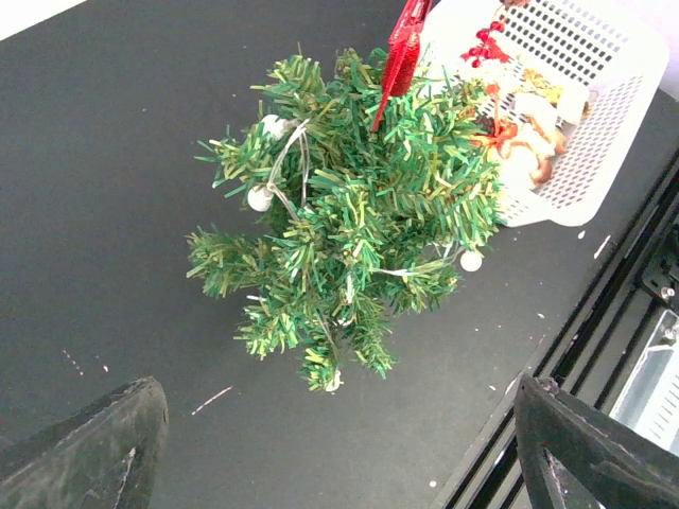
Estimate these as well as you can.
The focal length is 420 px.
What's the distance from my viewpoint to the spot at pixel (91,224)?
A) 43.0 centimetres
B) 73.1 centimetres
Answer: A
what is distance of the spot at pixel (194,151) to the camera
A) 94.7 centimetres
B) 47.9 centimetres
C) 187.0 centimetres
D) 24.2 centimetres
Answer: B
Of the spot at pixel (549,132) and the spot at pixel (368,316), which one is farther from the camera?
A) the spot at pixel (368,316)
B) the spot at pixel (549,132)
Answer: B
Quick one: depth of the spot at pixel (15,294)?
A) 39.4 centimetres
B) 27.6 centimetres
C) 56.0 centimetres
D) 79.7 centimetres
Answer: A
